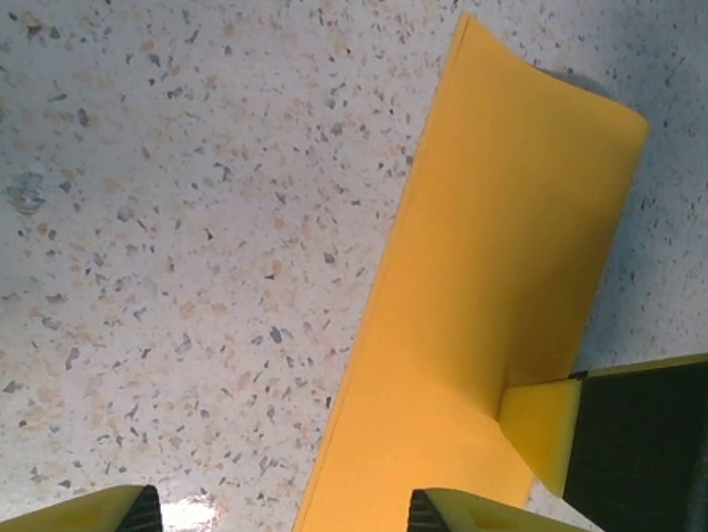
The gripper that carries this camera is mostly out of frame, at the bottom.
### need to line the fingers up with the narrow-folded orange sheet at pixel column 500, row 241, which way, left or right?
Right

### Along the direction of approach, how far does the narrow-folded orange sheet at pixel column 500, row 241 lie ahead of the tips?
130 mm

